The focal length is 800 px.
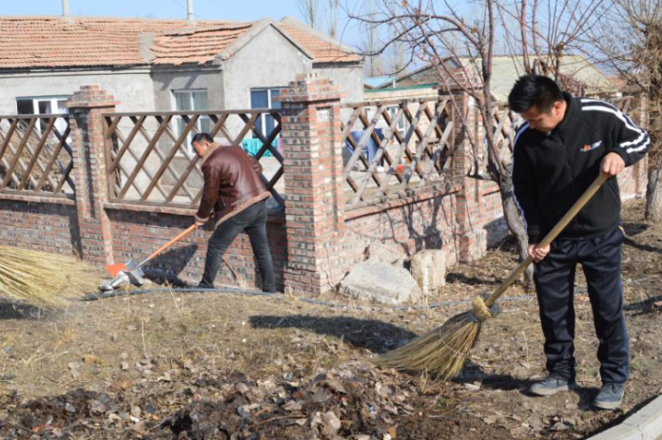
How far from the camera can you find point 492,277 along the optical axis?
10.2 meters

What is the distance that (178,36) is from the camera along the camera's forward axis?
776 inches

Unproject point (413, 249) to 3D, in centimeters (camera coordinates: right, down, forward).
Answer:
(104, 38, 1024)

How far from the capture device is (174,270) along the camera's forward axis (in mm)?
9846

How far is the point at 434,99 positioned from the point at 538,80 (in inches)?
227

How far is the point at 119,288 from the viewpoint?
28.6 feet

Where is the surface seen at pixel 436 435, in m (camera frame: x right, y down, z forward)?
(0.61, 1.27, 4.72)

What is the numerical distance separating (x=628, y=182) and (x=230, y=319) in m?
11.1

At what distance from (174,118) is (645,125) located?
10165mm

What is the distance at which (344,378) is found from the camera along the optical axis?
5373 mm

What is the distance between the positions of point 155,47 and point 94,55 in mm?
1875

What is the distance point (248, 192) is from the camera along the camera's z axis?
844 cm

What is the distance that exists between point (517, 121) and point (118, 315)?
7538mm

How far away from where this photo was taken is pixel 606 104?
15.9 ft

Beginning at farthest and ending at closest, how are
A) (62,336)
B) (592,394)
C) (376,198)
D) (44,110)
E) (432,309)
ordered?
(44,110) → (376,198) → (432,309) → (62,336) → (592,394)

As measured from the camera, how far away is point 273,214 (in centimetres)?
892

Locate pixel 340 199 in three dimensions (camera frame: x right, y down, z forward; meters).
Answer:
(0.11, -0.23, 8.70)

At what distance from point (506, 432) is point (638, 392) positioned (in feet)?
3.40

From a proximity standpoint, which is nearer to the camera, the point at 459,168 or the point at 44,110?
the point at 459,168

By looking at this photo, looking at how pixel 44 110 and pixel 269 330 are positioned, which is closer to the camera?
pixel 269 330

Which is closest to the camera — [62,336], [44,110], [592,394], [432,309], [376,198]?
[592,394]

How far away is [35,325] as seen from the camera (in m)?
7.02
